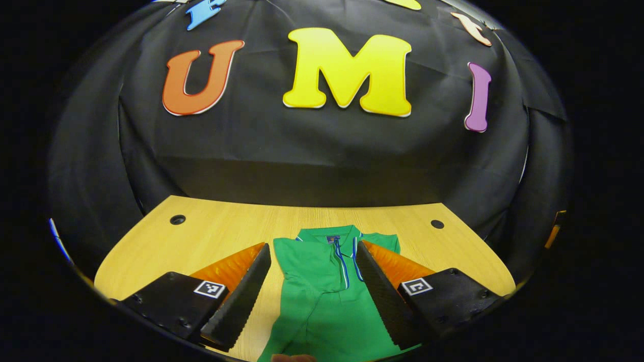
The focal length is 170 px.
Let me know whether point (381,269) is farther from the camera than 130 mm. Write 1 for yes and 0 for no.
0

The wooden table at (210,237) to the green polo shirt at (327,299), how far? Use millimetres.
327 mm

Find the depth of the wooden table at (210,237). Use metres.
0.326 m

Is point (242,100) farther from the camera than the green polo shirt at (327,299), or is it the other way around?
point (242,100)

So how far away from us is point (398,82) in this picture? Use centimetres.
32.0 cm

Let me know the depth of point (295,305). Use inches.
7.6 in

